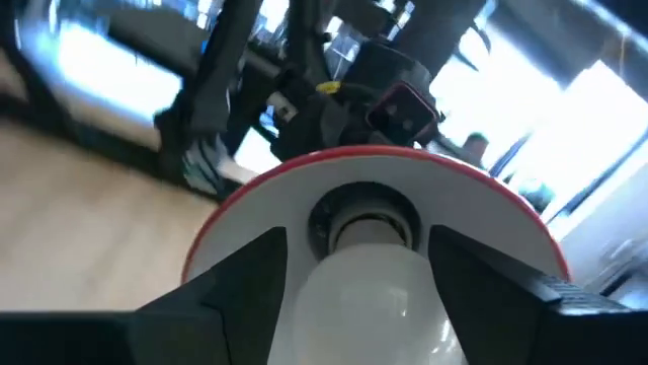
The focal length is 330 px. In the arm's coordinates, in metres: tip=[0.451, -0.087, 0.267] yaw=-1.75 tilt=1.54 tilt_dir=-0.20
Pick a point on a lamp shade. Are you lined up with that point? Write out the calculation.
Lamp shade: at (370, 173)
Where the gripper would land, going straight down: (328, 279)
Gap right in the picture ≈ -0.003 m
Gap up in the picture ≈ 0.023 m
Picture right, in the arm's axes = (cos(yaw), sin(yaw)) = (cos(-1.75), sin(-1.75)) = (-0.178, -0.984)
Picture up, in the arm's axes = (-sin(yaw), cos(yaw)) = (0.984, -0.178)
Move = gap right × picture right + gap up × picture up = -0.003 × (-0.178, -0.984) + 0.023 × (0.984, -0.178) = (0.023, -0.001) m
New position = tip + move = (0.451, -0.087) + (0.023, -0.001) = (0.474, -0.088) m
Distance to move = √(0.023² + (-0.001)²) = 0.023 m
Lined up (within 0.02 m)? 0.023 ≥ 0.02, so no
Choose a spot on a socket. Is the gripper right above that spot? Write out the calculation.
Socket: at (361, 219)
Where the gripper would land, going straight down: (328, 279)
Gap right in the picture ≈ 0.004 m
Gap up in the picture ≈ 0.021 m
Picture right, in the arm's axes = (cos(yaw), sin(yaw)) = (cos(-1.75), sin(-1.75)) = (-0.178, -0.984)
Picture up, in the arm's axes = (-sin(yaw), cos(yaw)) = (0.984, -0.178)
Move = gap right × picture right + gap up × picture up = 0.004 × (-0.178, -0.984) + 0.021 × (0.984, -0.178) = (0.020, -0.008) m
New position = tip + move = (0.451, -0.087) + (0.020, -0.008) = (0.471, -0.095) m
Distance to move = √(0.020² + (-0.008)²) = 0.022 m
Lined up (within 0.02 m)? 0.022 ≥ 0.02, so no
